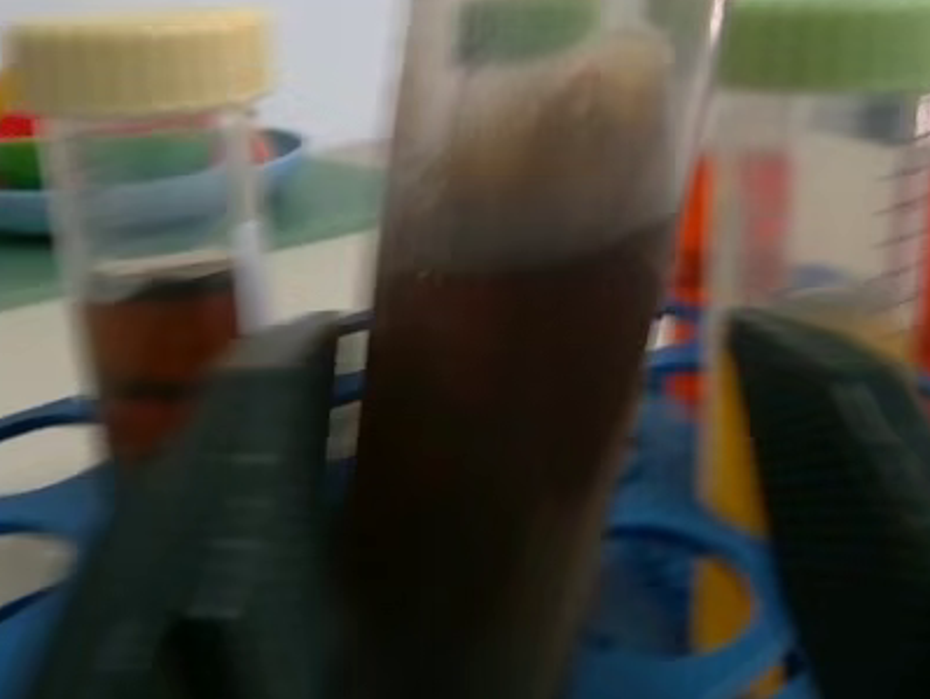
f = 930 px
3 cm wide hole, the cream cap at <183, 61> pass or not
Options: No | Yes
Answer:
Yes
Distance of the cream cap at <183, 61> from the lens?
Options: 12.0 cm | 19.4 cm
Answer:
12.0 cm
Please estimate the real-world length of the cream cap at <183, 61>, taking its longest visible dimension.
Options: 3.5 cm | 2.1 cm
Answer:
3.5 cm
